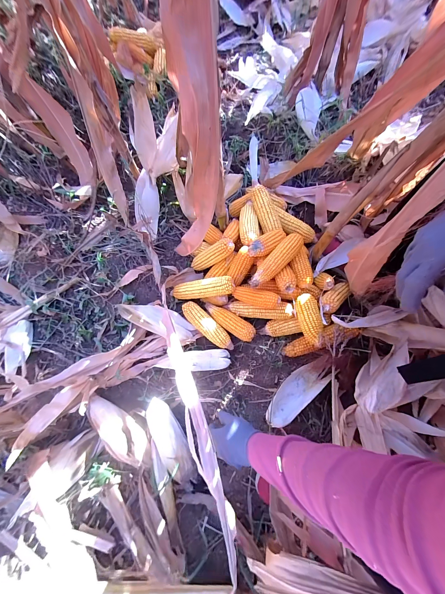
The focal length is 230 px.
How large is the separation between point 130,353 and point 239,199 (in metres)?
0.567

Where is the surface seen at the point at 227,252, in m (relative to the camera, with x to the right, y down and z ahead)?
(0.014, -0.118, 0.599)

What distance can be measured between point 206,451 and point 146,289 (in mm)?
462

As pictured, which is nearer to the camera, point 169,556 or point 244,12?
point 169,556

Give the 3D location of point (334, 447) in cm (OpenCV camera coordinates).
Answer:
(15.1, 20.1, 30.6)

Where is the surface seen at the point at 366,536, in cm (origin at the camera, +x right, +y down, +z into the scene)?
(13.3, 22.1, 21.1)

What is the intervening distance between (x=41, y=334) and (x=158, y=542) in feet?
2.045

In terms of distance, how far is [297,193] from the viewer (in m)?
0.716

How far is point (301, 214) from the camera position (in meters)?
0.736

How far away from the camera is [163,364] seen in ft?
1.987

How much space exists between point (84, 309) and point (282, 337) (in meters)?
0.613

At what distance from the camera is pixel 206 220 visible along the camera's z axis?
0.477m

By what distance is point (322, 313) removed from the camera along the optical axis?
0.572 meters

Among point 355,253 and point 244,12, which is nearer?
point 355,253

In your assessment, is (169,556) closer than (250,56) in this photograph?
Yes

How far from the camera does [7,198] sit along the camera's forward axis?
2.581 feet

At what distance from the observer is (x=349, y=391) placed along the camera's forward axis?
544mm

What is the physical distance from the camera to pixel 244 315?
62.1cm

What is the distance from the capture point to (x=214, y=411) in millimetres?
624

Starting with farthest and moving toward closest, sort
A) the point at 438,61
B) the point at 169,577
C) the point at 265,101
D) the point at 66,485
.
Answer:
the point at 265,101, the point at 66,485, the point at 169,577, the point at 438,61

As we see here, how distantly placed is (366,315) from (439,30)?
1.676 ft

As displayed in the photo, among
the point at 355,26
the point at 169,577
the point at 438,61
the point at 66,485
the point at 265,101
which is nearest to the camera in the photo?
the point at 438,61

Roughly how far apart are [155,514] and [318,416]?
44.1 cm
